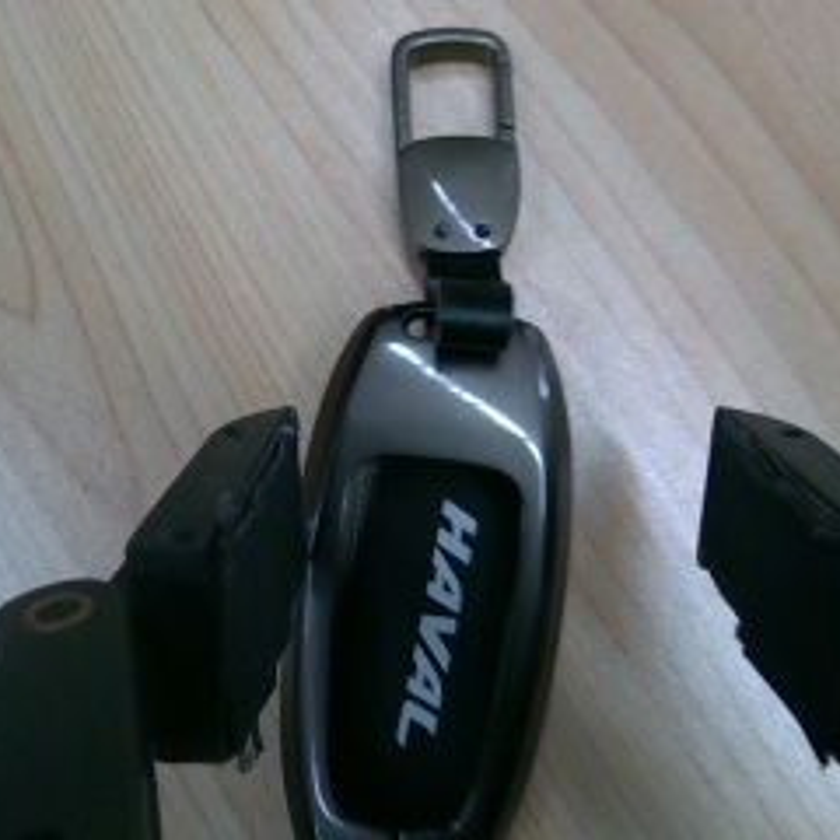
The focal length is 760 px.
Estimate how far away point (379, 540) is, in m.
0.111
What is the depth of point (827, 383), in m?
0.131
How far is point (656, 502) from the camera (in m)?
0.129
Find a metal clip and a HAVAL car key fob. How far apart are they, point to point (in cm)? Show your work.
Metal clip: pixel (460, 169), depth: about 12.7 cm
HAVAL car key fob: pixel (439, 463), depth: about 11.2 cm
Difference across the image: about 4.8 cm
Depth difference = 12.7 - 11.2 = 1.5 cm
Straight-line distance = sqrt(difference across the image^2 + depth difference^2) = sqrt(4.8^2 + 1.5^2) = 5.0 cm
